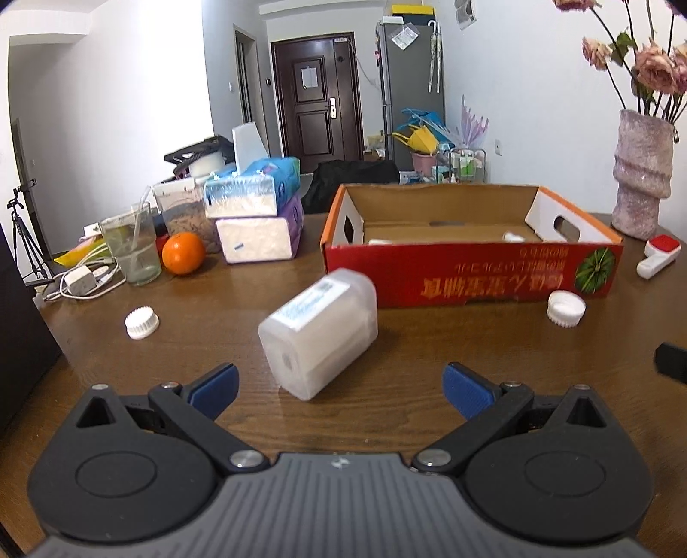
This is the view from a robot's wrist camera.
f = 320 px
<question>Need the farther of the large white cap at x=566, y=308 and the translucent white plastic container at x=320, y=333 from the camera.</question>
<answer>The large white cap is deeper.</answer>
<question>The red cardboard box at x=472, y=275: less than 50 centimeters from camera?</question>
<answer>yes</answer>
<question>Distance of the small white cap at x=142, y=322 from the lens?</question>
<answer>About 30.4 centimeters.</answer>
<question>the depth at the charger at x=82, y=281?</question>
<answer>It's about 39.9 centimeters away.</answer>
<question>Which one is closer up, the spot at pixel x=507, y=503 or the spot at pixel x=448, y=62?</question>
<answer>It looks like the spot at pixel x=507, y=503 is nearer.</answer>
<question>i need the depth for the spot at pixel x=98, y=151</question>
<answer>It's roughly 232.9 centimeters from the lens.</answer>
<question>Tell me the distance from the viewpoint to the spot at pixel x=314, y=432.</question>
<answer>Looks like 20.2 centimeters.</answer>
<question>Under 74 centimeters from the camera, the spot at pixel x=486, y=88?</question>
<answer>no</answer>
